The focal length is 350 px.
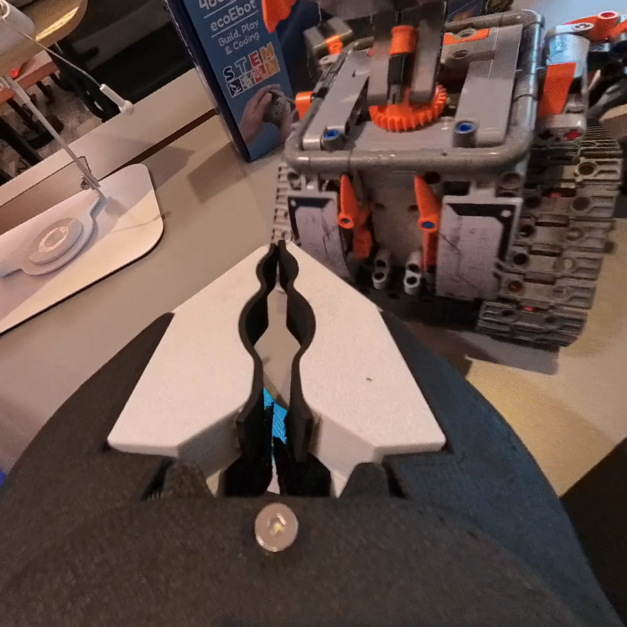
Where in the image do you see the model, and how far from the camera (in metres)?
(418,191), 0.125 metres

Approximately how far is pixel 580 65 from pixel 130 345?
17.9 cm

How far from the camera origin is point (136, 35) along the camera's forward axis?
1.060 metres

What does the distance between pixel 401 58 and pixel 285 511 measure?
0.132 meters

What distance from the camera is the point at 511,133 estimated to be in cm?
11.0

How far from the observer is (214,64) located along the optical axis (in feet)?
0.831

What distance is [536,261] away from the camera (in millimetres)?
151

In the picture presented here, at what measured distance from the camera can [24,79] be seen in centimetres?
109.9

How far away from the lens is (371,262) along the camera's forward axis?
6.52 inches

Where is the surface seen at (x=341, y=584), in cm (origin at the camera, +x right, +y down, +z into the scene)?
(0.3, 3.3, 4.8)

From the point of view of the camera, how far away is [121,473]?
0.193 feet

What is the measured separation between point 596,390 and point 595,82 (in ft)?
0.507

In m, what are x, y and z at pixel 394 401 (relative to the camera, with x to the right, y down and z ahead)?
(0.016, 0.017, 0.075)

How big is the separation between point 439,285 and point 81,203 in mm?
400

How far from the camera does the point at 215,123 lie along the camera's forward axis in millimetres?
396
